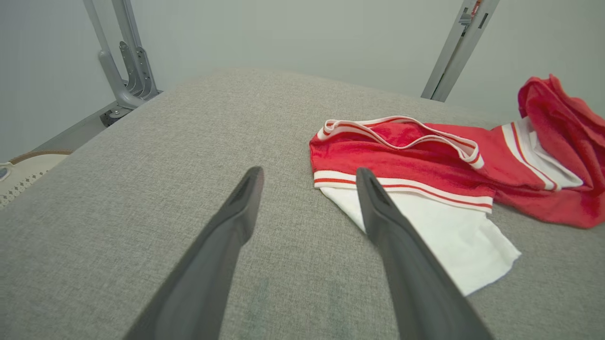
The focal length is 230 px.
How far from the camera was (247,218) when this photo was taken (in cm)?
8.5

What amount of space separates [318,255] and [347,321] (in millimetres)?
44

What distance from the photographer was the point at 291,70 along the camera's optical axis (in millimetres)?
735

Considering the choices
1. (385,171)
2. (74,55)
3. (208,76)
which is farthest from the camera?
(74,55)

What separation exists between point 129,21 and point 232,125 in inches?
31.64

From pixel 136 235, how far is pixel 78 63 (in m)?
0.785

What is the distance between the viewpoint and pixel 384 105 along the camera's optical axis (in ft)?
1.162

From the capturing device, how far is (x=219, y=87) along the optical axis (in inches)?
14.03

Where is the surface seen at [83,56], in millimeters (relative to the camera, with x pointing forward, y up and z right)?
(650, 315, -644)

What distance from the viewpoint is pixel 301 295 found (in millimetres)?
152

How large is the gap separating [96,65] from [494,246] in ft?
3.339

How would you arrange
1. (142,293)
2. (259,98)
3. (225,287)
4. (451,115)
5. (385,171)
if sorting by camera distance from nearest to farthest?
1. (225,287)
2. (142,293)
3. (385,171)
4. (259,98)
5. (451,115)

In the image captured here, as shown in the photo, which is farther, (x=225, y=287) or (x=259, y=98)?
(x=259, y=98)

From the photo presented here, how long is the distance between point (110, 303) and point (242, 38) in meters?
0.748

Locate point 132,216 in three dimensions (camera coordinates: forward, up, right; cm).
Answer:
(18.0, -4.2, -13.4)

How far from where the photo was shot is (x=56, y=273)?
0.479ft

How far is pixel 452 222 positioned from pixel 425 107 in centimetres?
23.6

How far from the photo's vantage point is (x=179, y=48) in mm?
775

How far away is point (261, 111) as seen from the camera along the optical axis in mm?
302

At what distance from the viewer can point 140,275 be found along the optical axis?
0.152 m

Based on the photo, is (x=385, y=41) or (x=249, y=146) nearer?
(x=249, y=146)

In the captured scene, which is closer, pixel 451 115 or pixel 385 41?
pixel 451 115

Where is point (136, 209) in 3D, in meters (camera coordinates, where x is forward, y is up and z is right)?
(0.184, -0.038, -0.134)
